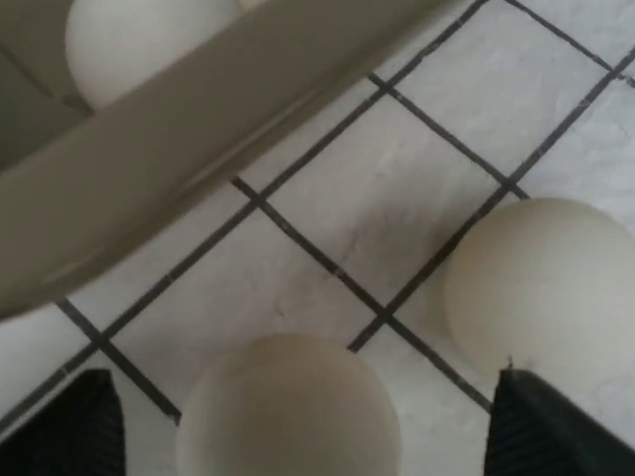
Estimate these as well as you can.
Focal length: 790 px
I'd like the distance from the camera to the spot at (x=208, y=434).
Maybe 13.0 cm.

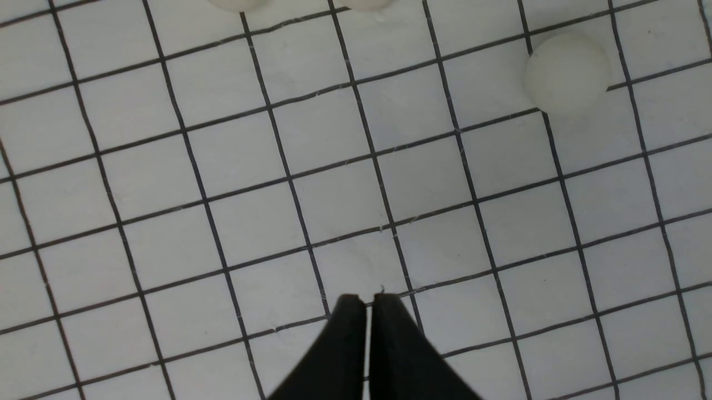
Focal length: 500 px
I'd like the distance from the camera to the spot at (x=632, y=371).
Maybe 28.2 cm.

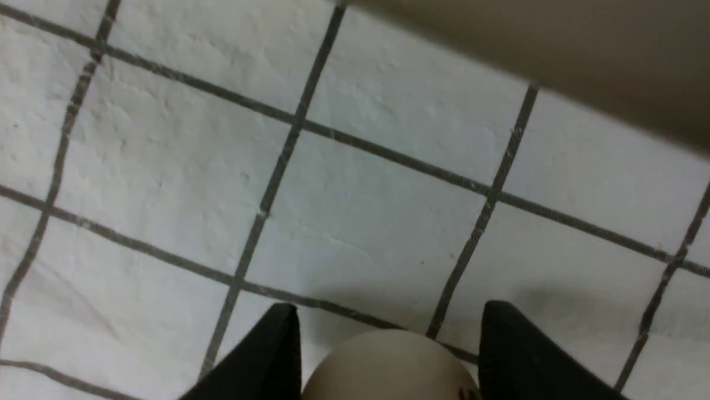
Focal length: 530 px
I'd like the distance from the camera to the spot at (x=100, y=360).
Maybe 12.7 cm.

